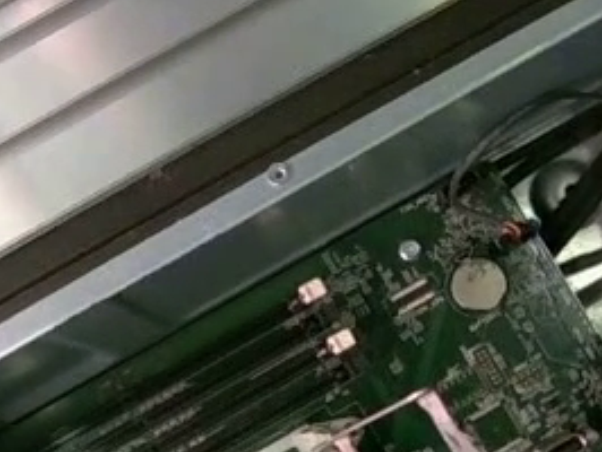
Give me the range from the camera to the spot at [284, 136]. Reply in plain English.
The spot at [284, 136] is at a depth of 7.4 in.

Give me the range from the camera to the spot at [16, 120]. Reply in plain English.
The spot at [16, 120] is at a depth of 14.7 in.

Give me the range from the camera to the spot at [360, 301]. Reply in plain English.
The spot at [360, 301] is at a depth of 13.1 in.

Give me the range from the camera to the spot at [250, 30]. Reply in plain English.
The spot at [250, 30] is at a depth of 14.9 in.

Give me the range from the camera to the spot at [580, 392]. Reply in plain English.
The spot at [580, 392] is at a depth of 12.7 in.

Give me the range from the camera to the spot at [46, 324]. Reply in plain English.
The spot at [46, 324] is at a depth of 7.2 in.

